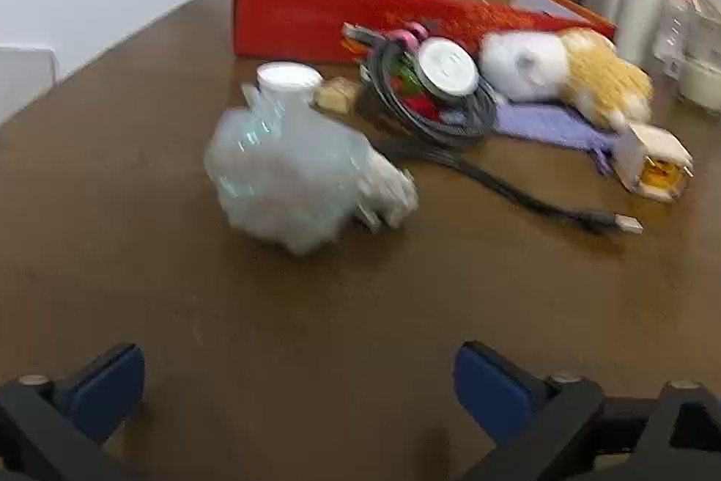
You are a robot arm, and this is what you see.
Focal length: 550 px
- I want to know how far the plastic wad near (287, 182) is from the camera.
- The range from the camera to the plastic wad near (287, 182) is 19.4 centimetres.
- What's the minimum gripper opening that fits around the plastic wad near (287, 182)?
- To grasp the plastic wad near (287, 182), the gripper must open about 5.1 centimetres.
